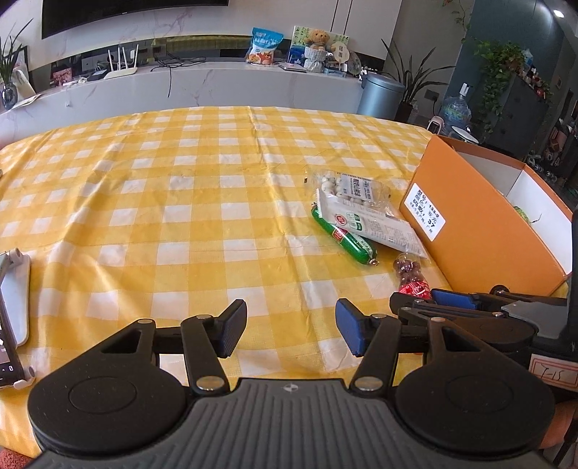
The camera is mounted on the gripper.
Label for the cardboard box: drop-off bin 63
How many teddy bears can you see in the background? Just one.
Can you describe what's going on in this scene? A black gripper is held over a table covered with a yellow and white checked cloth. On the right there are a few small items, including a clear plastic package, next to an open cardboard box. Behind the table is a pale surface with a snack bag, a teddy bear and a router with antennas, and there are green plants around the room.
Please tell me the depth of the spot at x=180, y=216 as seen from the camera. (Unit: cm) Use a full sentence. The picture puts the spot at x=180, y=216 at a depth of 26.4 centimeters.
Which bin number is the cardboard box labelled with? The cardboard box is labelled as drop-off bin 63.
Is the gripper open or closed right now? The gripper is open, with a gap between its two black fingers.
